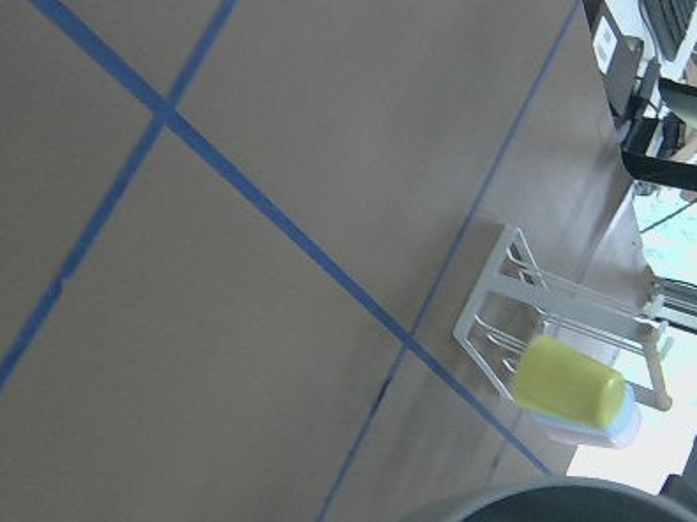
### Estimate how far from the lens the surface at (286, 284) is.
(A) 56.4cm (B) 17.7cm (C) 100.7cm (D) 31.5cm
A

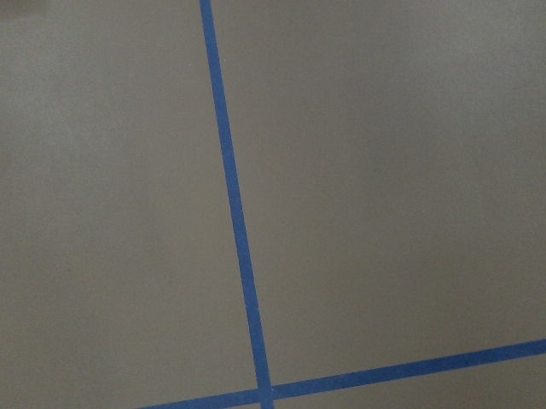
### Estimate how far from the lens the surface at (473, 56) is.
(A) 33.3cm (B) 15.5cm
A

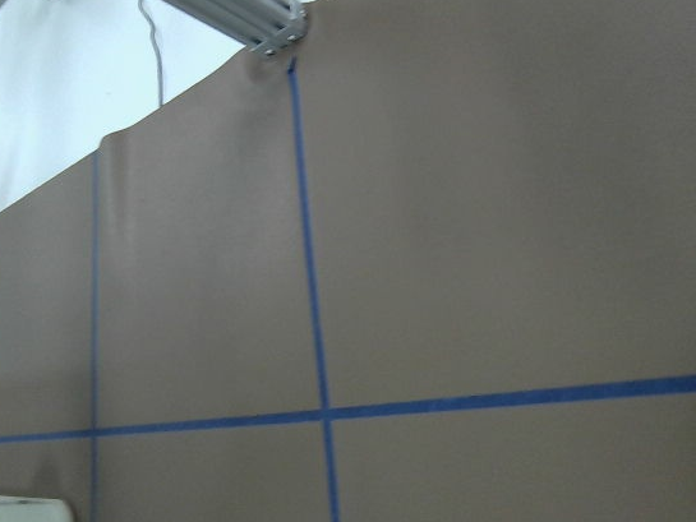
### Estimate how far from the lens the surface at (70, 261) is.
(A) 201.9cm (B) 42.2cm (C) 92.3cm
C

